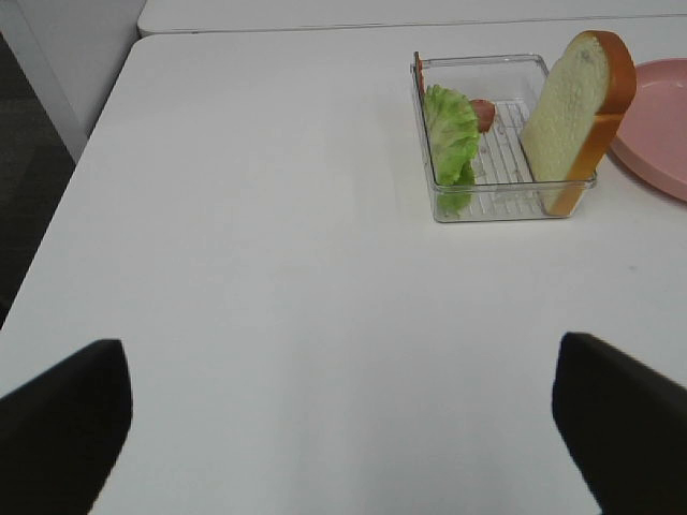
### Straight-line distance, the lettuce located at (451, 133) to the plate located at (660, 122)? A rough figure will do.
25 centimetres

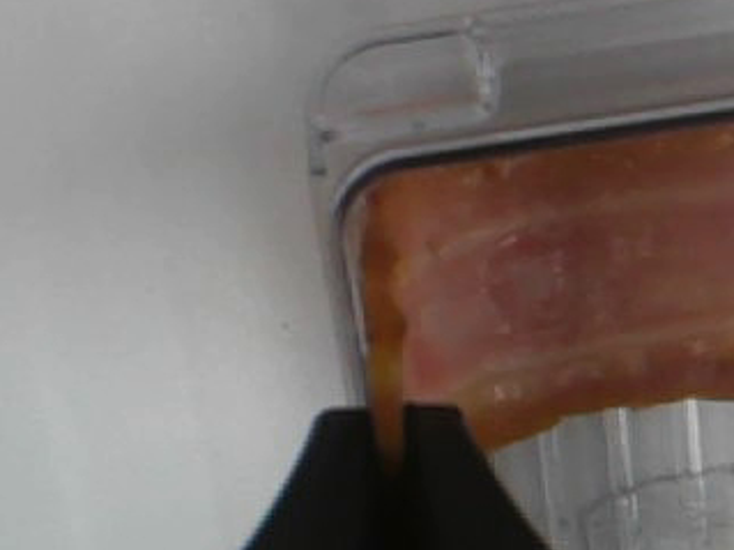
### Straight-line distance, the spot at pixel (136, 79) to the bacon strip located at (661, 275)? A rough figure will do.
8 centimetres

